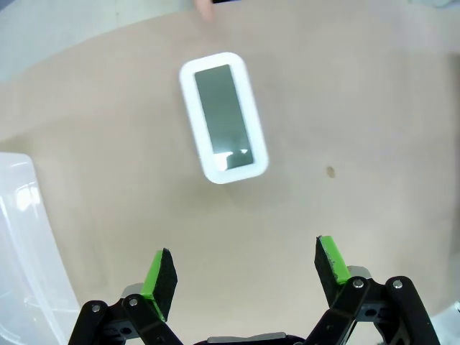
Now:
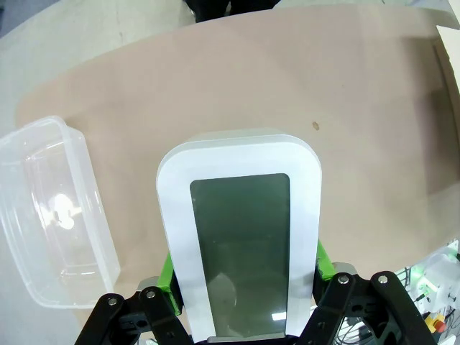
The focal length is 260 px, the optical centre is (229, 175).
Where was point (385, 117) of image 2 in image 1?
[421, 162]
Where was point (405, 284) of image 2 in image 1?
hidden
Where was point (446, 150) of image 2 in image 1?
out of view
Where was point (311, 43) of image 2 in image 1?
[337, 50]
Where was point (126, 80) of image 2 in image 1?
[77, 91]
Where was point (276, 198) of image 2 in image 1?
moved
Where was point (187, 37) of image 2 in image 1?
[158, 31]
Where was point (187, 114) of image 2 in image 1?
[152, 144]
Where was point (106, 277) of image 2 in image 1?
[58, 334]
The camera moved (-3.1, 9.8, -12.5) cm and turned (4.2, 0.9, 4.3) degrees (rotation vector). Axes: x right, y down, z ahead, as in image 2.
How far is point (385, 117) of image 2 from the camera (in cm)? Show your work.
In image 1: (421, 162)
Lens distortion: too large to triangulate
Depth by eye ≈ 44.7 cm
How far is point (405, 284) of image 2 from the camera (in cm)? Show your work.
In image 1: hidden, so can't triangulate
Depth by eye ≈ 63.8 cm
